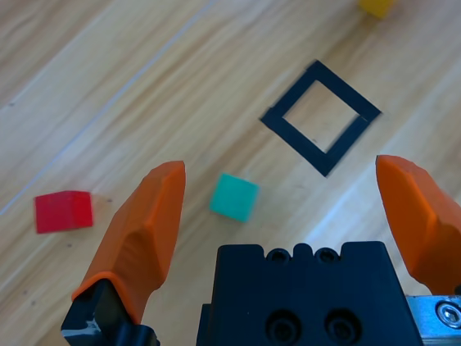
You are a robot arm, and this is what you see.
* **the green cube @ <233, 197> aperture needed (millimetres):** 42
